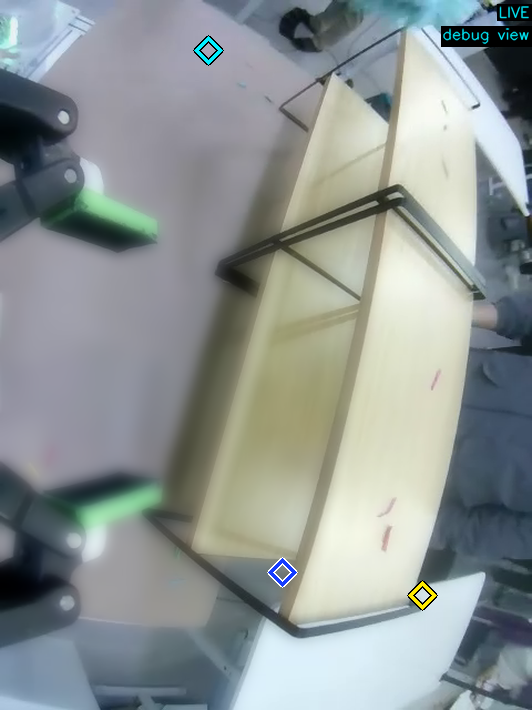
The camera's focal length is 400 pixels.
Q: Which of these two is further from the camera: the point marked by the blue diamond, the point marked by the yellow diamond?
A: From the camera's viewpoint, the farther of the point marked by the blue diamond and the point marked by the yellow diamond is the point marked by the blue diamond.
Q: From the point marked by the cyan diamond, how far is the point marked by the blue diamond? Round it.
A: In the real scene, the point marked by the cyan diamond and the point marked by the blue diamond are separated by 168 centimetres, point to point.
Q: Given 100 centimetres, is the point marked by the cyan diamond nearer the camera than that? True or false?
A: True
